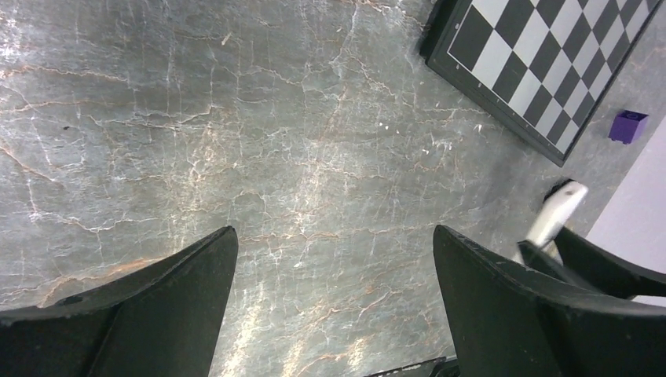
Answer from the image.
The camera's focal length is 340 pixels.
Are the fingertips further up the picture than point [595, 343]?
Yes.

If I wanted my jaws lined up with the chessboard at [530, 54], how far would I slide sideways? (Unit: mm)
173 millimetres to the right.

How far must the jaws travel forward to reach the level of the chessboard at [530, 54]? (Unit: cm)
20.0 centimetres.

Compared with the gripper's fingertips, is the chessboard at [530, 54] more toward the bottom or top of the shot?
Top.

